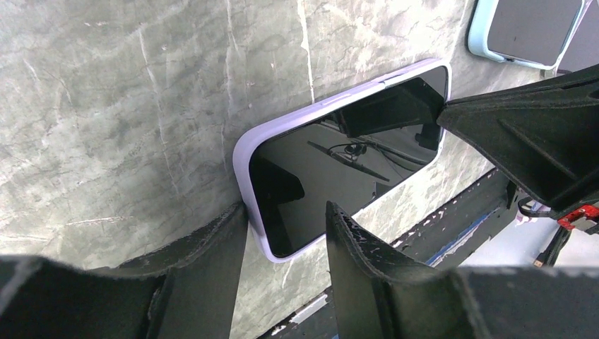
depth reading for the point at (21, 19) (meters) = 0.084
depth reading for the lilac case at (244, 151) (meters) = 0.129
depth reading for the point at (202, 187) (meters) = 0.136
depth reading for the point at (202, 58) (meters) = 0.115
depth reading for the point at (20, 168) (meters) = 0.096
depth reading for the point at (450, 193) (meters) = 0.284
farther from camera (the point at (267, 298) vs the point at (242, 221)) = point at (267, 298)
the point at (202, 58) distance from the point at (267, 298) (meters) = 0.145
